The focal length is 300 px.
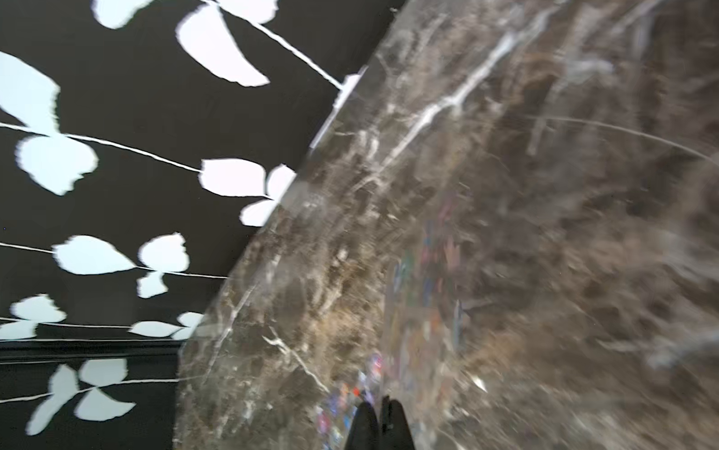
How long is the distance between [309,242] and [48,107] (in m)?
0.293

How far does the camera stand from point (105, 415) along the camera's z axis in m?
0.633

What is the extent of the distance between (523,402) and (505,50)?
0.687 ft

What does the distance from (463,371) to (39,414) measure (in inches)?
32.08

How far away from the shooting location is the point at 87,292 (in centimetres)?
56.3

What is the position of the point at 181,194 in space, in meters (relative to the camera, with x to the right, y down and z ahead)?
(-0.253, -0.039, 0.450)

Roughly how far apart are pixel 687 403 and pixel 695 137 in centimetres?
10.4

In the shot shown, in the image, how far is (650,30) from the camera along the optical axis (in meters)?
0.148

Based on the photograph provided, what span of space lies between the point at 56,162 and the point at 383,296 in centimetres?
41.4

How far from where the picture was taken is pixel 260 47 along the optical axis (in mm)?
330

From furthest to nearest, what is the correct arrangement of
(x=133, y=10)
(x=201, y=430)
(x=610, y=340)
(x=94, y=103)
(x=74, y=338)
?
(x=74, y=338), (x=201, y=430), (x=94, y=103), (x=133, y=10), (x=610, y=340)

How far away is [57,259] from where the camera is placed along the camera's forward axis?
0.490 metres

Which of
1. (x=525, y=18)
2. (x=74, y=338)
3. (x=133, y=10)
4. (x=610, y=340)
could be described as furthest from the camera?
(x=74, y=338)

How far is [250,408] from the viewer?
404 mm

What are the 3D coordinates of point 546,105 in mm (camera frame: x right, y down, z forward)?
(113, -67, 181)

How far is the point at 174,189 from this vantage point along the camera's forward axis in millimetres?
442

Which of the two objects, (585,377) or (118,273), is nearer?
(585,377)

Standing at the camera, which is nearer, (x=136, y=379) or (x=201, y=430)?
(x=201, y=430)

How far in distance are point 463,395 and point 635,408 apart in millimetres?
85

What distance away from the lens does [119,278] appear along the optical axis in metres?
0.555

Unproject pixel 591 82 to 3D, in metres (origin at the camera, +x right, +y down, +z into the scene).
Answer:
(0.129, -0.073, 0.164)

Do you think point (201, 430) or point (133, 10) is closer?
point (133, 10)

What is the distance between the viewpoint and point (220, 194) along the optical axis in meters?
0.467
